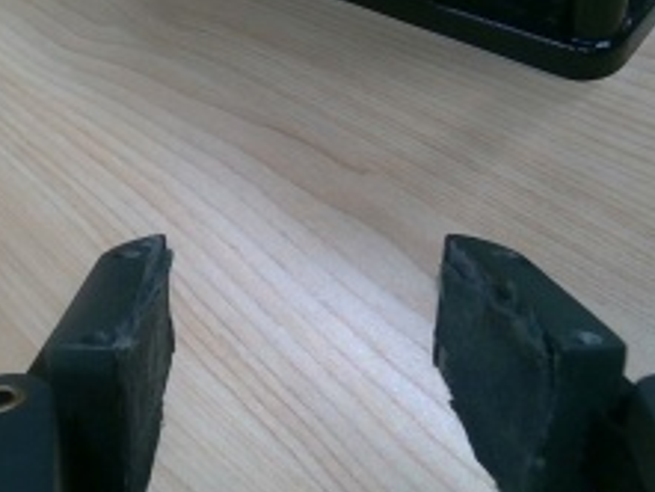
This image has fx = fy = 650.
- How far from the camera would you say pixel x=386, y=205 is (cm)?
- The camera is 21.2 centimeters from pixel x=386, y=205.
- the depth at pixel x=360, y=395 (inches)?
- Its depth is about 7.2 inches.
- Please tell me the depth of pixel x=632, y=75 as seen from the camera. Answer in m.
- Close to 0.217 meters.
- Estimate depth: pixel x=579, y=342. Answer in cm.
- It's roughly 7.3 centimeters from the lens.
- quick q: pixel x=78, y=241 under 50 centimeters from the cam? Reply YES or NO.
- YES
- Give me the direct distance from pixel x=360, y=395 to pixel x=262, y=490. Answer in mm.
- The distance is about 37 millimeters.
